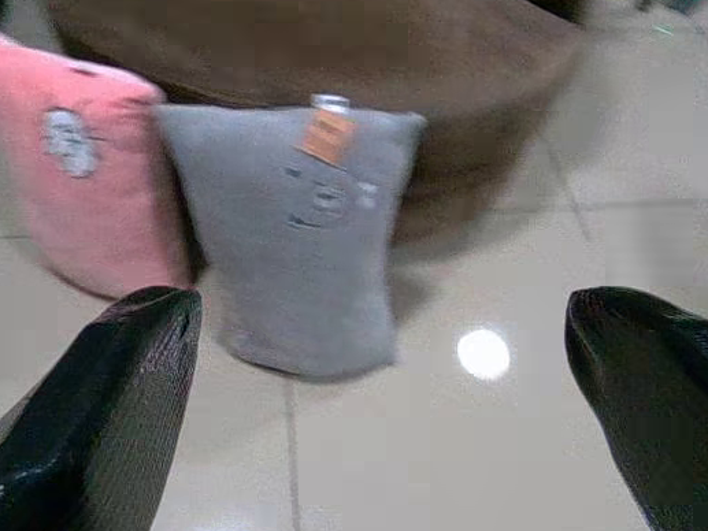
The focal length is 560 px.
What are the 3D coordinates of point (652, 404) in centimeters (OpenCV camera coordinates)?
(4.2, 2.0, 8.0)

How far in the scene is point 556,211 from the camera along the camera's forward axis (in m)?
1.059

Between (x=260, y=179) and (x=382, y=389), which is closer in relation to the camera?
(x=260, y=179)

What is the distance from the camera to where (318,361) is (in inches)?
30.68

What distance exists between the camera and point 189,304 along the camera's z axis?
98 mm

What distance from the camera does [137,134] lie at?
637 mm

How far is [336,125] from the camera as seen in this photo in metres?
0.580

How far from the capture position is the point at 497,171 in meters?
0.847

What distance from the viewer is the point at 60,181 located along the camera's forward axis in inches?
26.92

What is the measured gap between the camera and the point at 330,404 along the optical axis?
32.30 inches

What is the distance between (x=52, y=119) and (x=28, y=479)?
0.686 metres

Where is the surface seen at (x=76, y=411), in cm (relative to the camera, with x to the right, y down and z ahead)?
(-3.1, 1.6, 6.1)

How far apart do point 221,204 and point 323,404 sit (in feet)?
1.158

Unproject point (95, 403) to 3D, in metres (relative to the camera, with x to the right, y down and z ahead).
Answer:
(-0.030, 0.016, 0.062)

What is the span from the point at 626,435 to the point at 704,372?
22 mm

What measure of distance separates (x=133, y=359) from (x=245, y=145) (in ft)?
1.785

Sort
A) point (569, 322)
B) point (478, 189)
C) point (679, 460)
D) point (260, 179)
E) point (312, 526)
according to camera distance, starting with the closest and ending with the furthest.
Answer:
1. point (679, 460)
2. point (569, 322)
3. point (260, 179)
4. point (312, 526)
5. point (478, 189)

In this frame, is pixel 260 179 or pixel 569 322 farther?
pixel 260 179

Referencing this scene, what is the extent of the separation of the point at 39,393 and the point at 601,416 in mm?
86

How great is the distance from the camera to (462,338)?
893 millimetres

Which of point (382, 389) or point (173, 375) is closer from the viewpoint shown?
point (173, 375)

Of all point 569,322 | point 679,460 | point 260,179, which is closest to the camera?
point 679,460

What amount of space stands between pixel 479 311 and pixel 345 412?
0.281m
